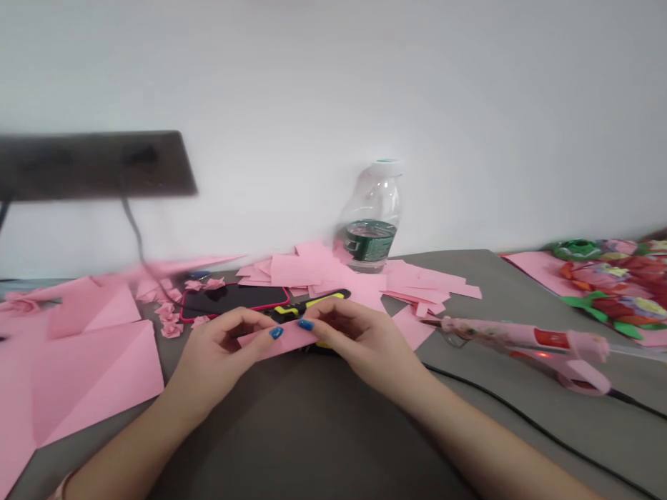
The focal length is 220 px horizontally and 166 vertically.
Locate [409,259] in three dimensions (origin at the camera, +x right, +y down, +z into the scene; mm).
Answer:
(126, 22, 452)

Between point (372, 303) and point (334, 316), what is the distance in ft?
0.326

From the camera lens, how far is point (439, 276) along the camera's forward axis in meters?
0.404

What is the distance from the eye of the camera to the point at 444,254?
0.482 m

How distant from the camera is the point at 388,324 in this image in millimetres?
210

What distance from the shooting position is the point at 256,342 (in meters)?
0.183

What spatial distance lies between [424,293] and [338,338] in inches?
7.40

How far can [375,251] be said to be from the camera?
1.064 ft

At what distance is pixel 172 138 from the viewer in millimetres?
181

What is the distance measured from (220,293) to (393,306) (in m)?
0.251

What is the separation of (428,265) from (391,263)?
0.058 metres

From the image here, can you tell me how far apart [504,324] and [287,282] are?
23.3 centimetres

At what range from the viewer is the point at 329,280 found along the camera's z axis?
0.338 metres

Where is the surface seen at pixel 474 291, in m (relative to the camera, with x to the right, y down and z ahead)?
(0.187, 0.077, 0.381)

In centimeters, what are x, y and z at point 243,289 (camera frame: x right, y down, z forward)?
(-13.8, 8.2, 32.4)

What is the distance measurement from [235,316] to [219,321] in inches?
0.63

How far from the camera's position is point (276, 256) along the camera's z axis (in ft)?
1.148

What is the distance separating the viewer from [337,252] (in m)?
0.358
